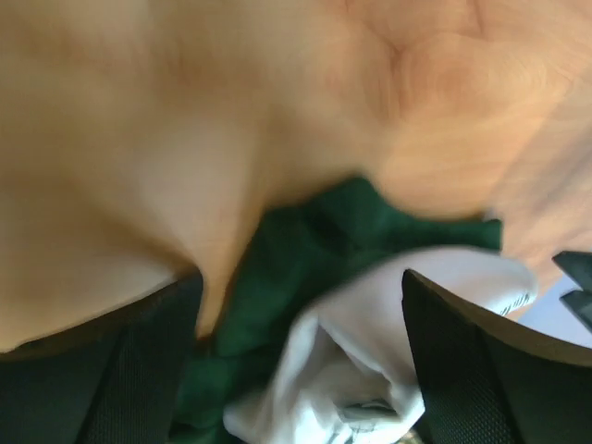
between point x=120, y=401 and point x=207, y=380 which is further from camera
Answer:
Point x=207, y=380, by depth.
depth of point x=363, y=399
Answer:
Its depth is about 15.9 cm.
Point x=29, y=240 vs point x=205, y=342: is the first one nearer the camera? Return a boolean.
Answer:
true
